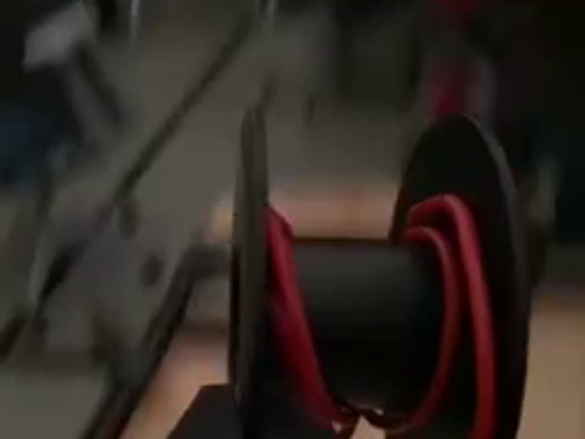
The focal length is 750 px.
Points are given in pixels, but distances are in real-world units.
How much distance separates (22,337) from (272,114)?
1544 millimetres

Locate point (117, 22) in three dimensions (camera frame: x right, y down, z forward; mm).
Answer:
(-1130, -1258, 4838)

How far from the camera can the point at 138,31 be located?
474.2 cm

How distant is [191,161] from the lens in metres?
2.88

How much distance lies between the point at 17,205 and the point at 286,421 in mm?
2821

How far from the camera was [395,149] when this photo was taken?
105.37 inches

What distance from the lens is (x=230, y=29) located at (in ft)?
14.58

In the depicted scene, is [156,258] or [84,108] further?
[156,258]

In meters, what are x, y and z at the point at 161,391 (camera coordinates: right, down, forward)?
(-0.100, 0.130, 0.555)

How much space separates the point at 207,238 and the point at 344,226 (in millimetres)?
131

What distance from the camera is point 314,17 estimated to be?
3003 mm

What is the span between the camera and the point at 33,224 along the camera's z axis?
222.2 cm

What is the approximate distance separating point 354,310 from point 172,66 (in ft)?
13.12

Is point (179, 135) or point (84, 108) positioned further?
point (179, 135)

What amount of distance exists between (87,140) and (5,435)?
2.585 feet

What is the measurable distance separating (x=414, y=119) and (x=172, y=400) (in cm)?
245.2

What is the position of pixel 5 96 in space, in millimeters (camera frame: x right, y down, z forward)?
(-827, -357, 2119)

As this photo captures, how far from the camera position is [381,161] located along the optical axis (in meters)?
2.62

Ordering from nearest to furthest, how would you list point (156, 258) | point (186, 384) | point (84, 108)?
point (186, 384) < point (84, 108) < point (156, 258)

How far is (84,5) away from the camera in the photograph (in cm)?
189.1

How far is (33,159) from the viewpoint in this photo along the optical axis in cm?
182.0

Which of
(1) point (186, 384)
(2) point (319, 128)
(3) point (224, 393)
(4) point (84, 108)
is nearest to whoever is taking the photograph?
(3) point (224, 393)
